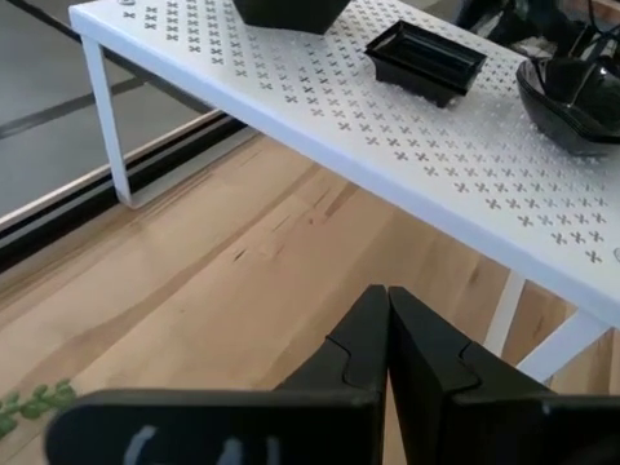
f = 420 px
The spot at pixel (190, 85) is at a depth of 0.220 m.
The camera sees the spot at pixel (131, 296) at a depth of 0.297 m.
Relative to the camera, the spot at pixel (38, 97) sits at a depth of 1.763 m.
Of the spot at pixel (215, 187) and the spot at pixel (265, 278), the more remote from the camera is the spot at pixel (215, 187).
